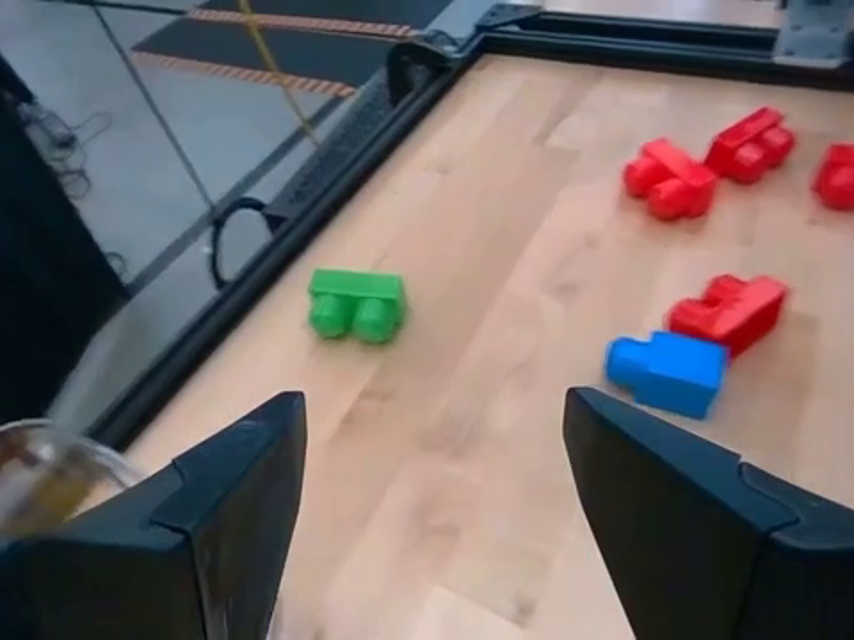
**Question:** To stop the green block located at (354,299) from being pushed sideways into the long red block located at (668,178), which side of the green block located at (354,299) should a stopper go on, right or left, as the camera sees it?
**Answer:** right

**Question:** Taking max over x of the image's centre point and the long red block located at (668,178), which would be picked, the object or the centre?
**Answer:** the object

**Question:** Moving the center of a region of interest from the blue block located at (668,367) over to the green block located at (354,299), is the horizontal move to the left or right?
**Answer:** left

